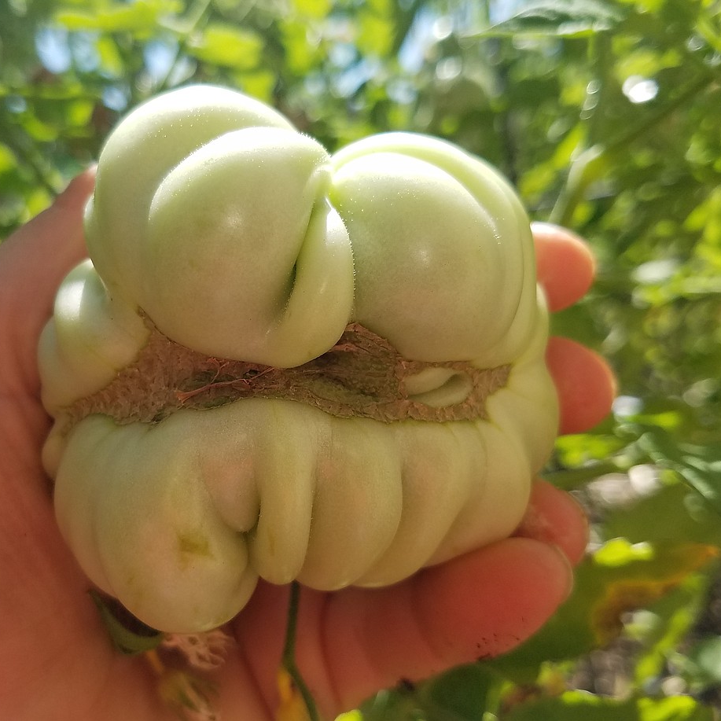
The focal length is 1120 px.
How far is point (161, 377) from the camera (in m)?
0.234
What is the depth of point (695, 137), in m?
0.307
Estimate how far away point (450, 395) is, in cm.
23.8
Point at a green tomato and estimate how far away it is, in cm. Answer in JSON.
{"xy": [289, 362], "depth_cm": 21.4}
